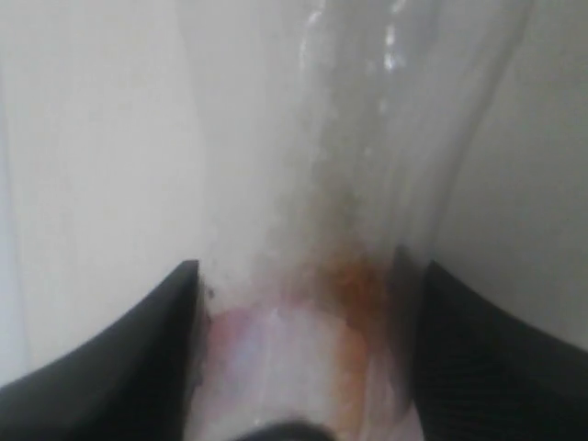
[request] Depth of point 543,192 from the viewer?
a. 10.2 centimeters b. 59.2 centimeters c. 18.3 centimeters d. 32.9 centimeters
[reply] a. 10.2 centimeters
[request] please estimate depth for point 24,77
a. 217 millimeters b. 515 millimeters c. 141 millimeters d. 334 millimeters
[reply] a. 217 millimeters
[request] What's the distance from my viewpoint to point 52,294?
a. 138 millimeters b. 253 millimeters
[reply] b. 253 millimeters
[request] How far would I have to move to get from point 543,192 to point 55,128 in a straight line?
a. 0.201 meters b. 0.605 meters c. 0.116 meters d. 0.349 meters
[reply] a. 0.201 meters
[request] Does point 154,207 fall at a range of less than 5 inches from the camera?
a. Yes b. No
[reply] b. No
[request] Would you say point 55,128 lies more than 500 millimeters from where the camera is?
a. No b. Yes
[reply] a. No
